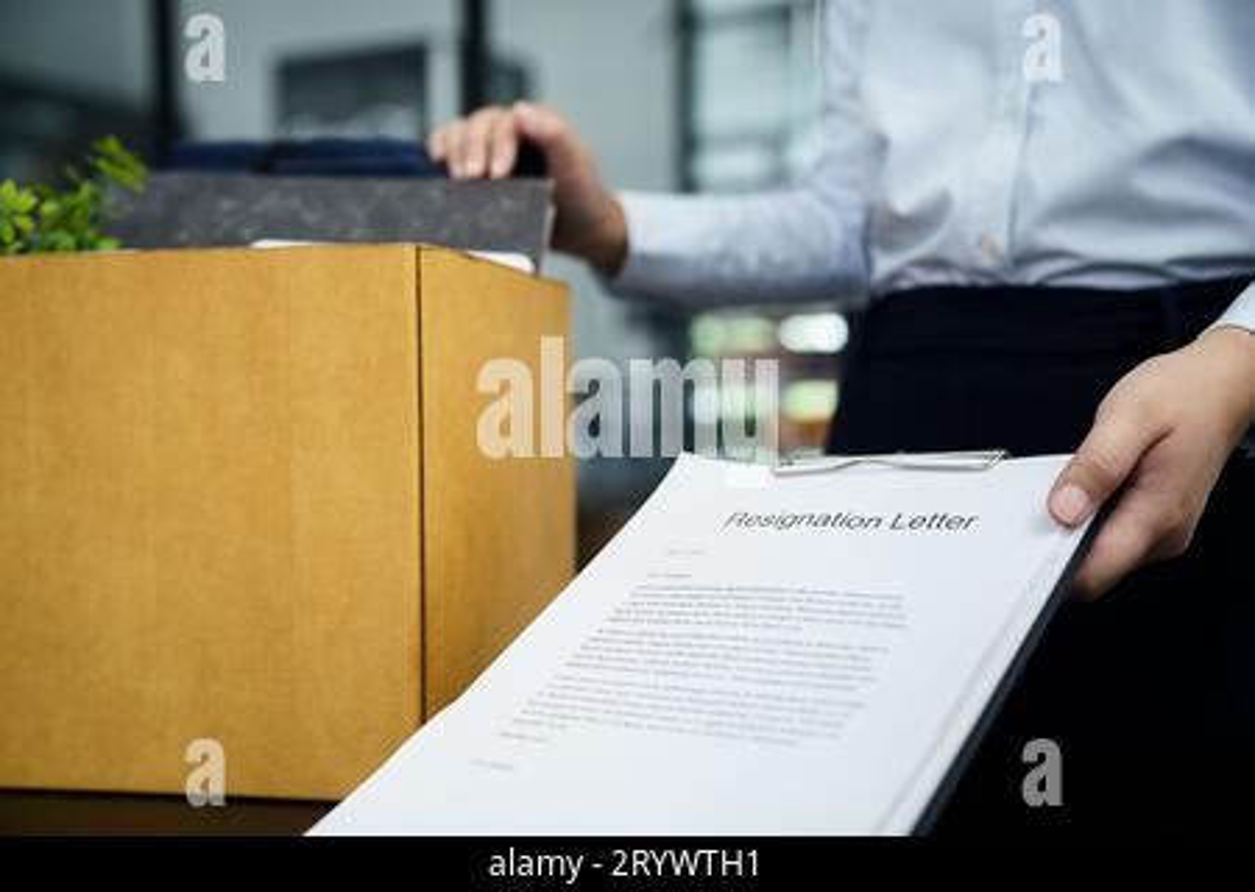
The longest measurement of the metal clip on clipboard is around 10.7 cm.
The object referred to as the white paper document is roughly 33.6 cm long.
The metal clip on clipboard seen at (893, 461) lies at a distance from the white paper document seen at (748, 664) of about 15.0 cm.
